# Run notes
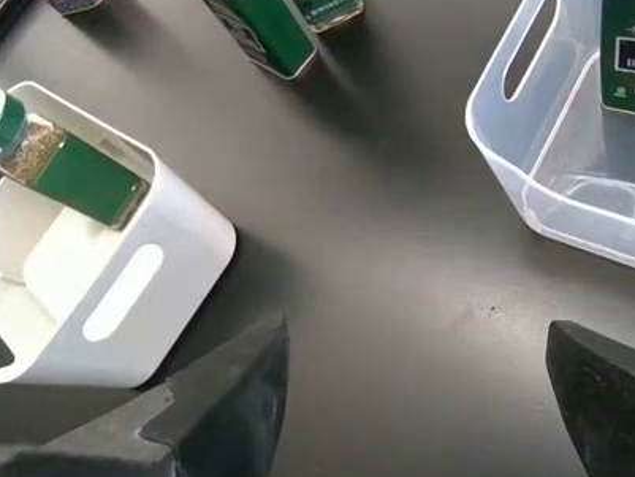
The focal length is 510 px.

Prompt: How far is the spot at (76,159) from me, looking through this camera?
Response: Roughly 34.0 cm

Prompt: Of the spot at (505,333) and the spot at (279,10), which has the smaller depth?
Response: The spot at (505,333)

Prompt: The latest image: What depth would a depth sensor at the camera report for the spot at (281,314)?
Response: Roughly 29.6 cm

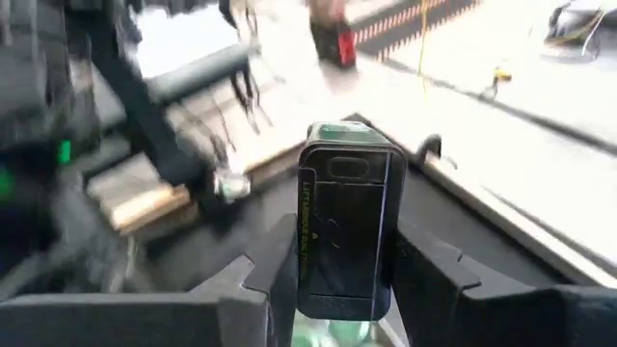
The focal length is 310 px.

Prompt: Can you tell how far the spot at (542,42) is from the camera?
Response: Roughly 247.0 cm

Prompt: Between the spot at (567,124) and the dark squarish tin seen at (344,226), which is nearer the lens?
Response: The dark squarish tin seen at (344,226)

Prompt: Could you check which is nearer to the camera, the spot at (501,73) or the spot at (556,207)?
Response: The spot at (556,207)

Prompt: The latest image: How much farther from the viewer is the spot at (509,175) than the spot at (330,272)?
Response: Roughly 151.0 cm

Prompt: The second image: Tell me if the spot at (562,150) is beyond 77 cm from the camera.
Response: Yes

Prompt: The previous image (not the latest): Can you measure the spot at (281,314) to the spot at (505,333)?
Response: Roughly 12.6 cm

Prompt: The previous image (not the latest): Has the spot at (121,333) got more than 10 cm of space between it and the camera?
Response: Yes

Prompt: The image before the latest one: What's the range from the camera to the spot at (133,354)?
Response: Roughly 29.5 cm

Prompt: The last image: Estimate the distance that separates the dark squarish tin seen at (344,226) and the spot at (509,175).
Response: Roughly 182.3 cm

